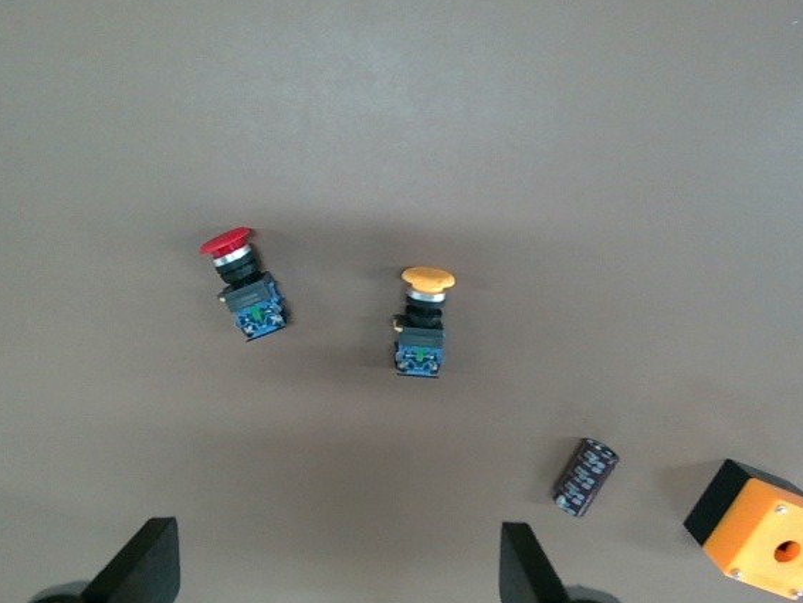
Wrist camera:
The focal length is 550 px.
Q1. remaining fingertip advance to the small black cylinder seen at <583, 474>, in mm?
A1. Roughly 284 millimeters

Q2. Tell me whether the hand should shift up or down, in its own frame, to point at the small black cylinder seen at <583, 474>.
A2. Down

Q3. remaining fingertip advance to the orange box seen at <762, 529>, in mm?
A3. Roughly 251 millimeters

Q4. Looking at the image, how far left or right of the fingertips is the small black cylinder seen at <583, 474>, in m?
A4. Right: 0.18 meters

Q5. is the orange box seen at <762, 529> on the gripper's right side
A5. Yes

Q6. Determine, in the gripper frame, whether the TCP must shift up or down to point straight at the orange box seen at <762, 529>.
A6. Down

